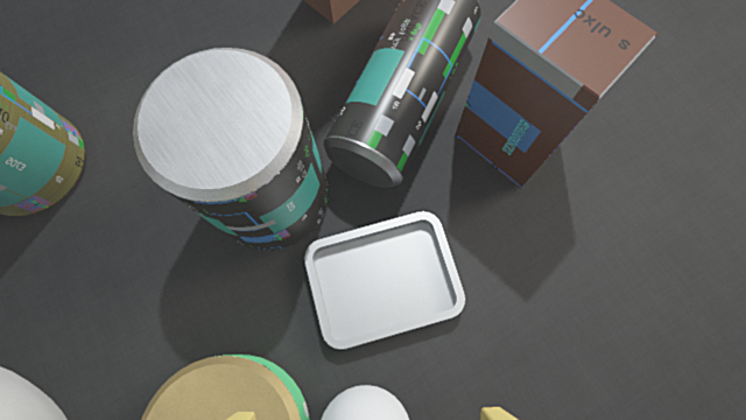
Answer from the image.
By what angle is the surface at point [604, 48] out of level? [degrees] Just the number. 0
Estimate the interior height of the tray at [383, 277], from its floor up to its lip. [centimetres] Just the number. 1
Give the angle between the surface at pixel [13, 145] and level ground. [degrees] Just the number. 90
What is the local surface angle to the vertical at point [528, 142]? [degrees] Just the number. 0
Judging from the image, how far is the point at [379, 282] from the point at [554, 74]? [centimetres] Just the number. 15
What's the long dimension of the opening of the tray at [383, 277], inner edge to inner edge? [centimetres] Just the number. 8
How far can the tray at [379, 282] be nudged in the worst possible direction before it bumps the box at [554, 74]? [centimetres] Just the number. 6
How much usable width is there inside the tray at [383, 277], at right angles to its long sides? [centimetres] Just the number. 6
